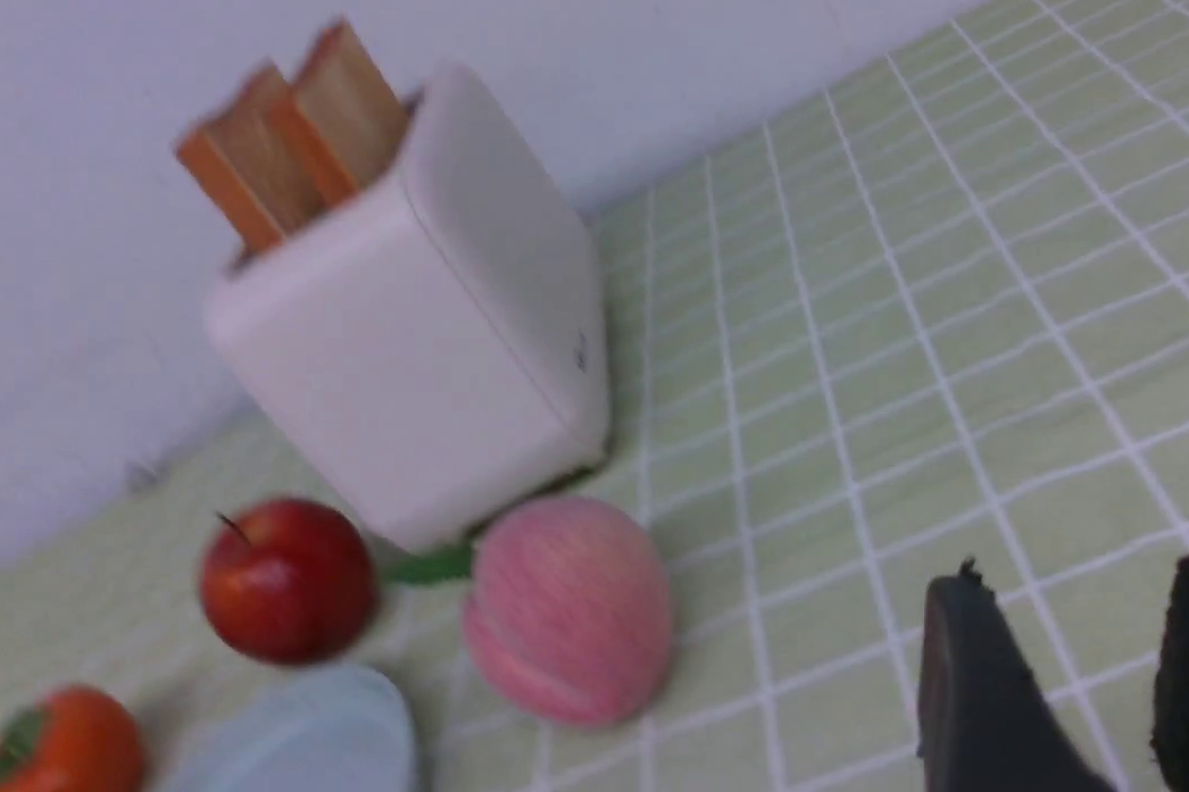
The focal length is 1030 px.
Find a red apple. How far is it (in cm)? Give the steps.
Location: (290, 583)
Endpoints: (260, 504), (312, 661)
Apparent span = √((312 − 260)² + (661 − 504)²) = 165 px
True span ≈ 8.1 cm
Depth = focal length × true span / apparent span = 1030 × 8.1 / 165 = 50.6 cm
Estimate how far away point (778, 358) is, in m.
0.50
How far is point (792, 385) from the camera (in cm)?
47.2
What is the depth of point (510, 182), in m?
0.53
